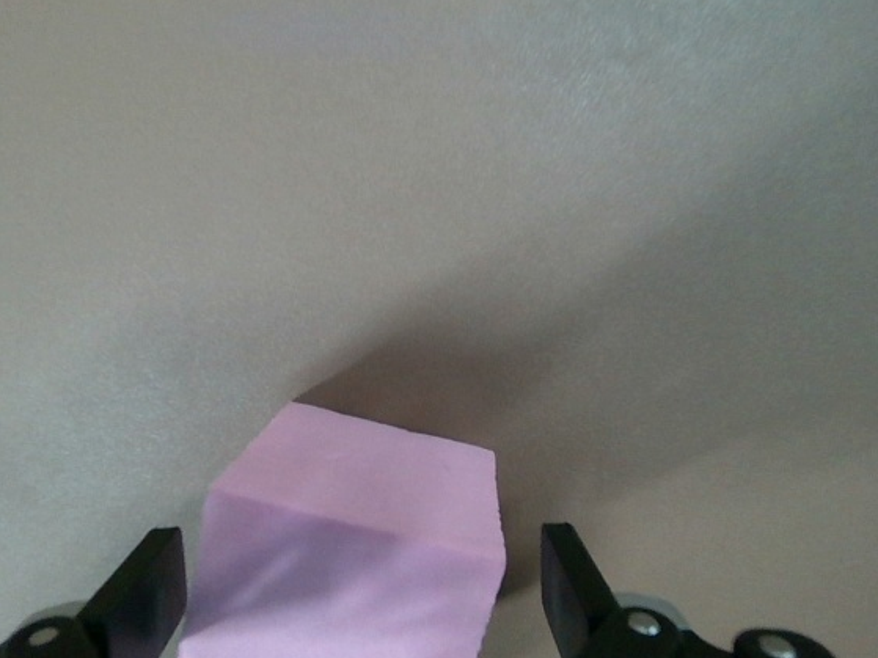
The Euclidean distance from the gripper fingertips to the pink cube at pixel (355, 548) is 4.1 centimeters.
